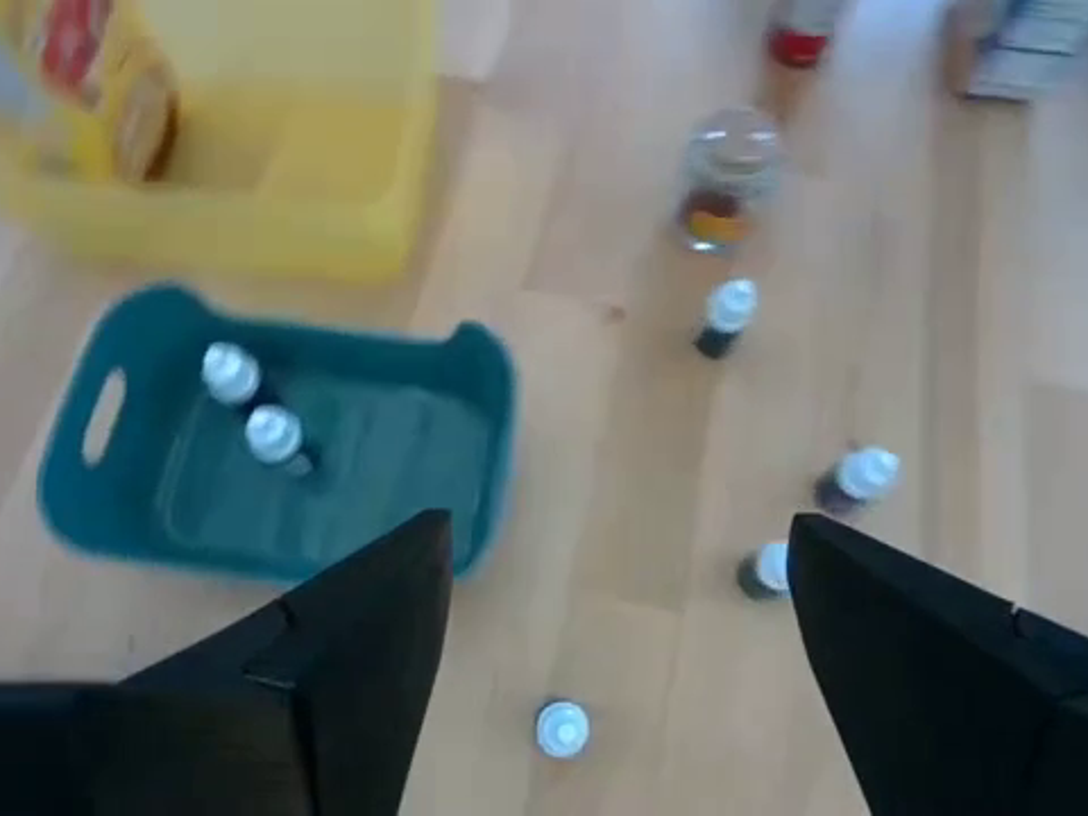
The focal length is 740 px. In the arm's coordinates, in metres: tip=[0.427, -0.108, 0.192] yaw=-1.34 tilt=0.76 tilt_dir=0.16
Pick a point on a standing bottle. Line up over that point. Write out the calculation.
Standing bottle: at (561, 731)
Spot straight below the gripper: (546, 662)
Offset right in the image ≈ 0.003 m
Offset up in the image ≈ -0.025 m
Image right, in the arm's axes = (cos(yaw), sin(yaw)) = (cos(-1.34), sin(-1.34)) = (0.229, -0.973)
Image up, in the arm's axes = (-sin(yaw), cos(yaw)) = (0.973, 0.229)
Move = offset right × image right + offset up × image up = 0.003 × (0.229, -0.973) + (-0.025) × (0.973, 0.229) = (-0.024, -0.009) m
Goal = tip + move = (0.427, -0.108) + (-0.024, -0.009) = (0.403, -0.117) m
Distance to move = √((-0.024)² + (-0.009)²) = 0.026 m
Lined up already (within 0.02 m)? 0.026 ≥ 0.02, so no
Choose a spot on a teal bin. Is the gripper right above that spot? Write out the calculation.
Teal bin: at (386, 454)
Spot straight below the gripper: (546, 662)
Offset right in the image ≈ -0.069 m
Offset up in the image ≈ 0.083 m
Image right, in the arm's axes = (cos(yaw), sin(yaw)) = (cos(-1.34), sin(-1.34)) = (0.229, -0.973)
Image up, in the arm's axes = (-sin(yaw), cos(yaw)) = (0.973, 0.229)
Move = offset right × image right + offset up × image up = -0.069 × (0.229, -0.973) + 0.083 × (0.973, 0.229) = (0.065, 0.086) m
Goal = tip + move = (0.427, -0.108) + (0.065, 0.086) = (0.492, -0.022) m
Distance to move = √(0.065² + 0.086²) = 0.108 m
Lined up (within 0.02 m)? 0.108 ≥ 0.02, so no
